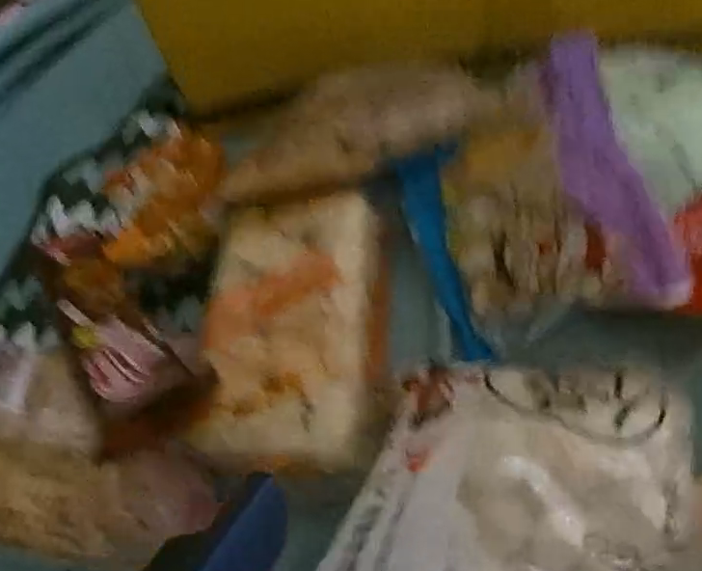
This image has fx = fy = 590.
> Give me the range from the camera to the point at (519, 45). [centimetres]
Estimated at 20.2cm.
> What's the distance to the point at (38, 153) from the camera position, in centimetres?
Looks like 26.4cm.
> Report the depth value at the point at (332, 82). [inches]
That's 7.3in.
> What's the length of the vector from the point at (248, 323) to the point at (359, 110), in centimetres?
~7.1cm
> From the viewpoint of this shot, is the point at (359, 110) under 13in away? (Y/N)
Y
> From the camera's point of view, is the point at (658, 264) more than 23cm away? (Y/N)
N
